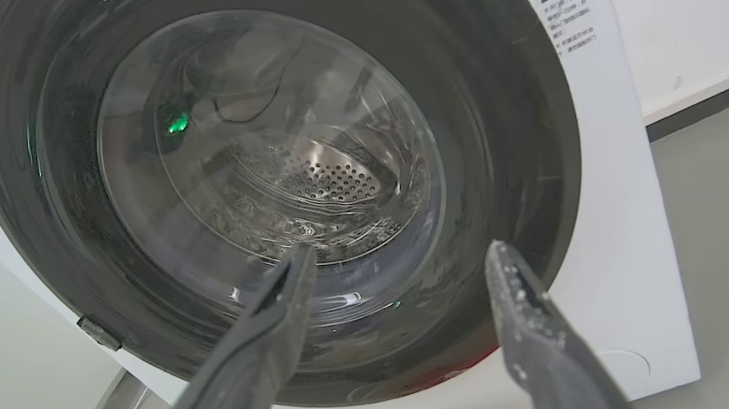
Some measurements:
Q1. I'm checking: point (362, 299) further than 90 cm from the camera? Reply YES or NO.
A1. NO

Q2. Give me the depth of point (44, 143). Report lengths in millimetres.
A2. 360 mm

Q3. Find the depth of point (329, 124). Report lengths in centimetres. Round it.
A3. 39 cm

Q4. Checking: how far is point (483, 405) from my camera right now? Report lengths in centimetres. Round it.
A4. 52 cm

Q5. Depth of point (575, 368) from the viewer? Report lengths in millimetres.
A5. 69 mm

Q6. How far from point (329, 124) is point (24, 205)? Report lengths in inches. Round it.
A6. 11 in

